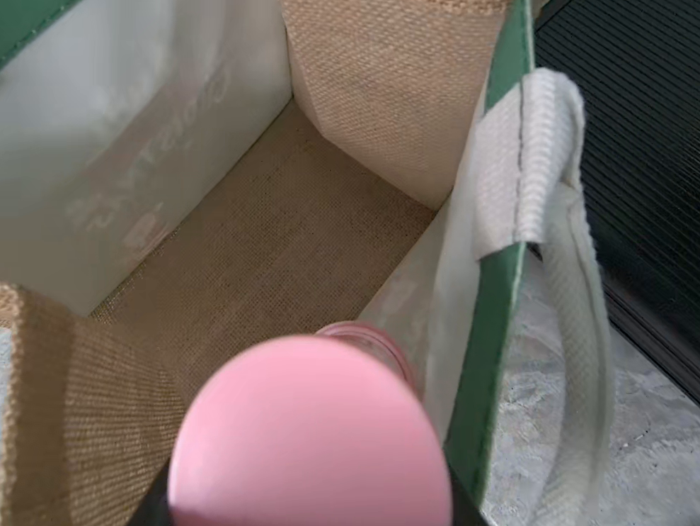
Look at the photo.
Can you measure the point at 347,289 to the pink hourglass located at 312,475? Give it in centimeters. 24.8
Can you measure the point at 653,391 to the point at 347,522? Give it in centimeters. 30.0
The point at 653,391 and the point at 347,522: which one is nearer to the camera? point at 347,522
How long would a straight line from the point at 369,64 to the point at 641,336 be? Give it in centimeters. 20.9
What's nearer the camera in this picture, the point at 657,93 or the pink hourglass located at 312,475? pink hourglass located at 312,475
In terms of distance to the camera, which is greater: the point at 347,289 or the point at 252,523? point at 347,289
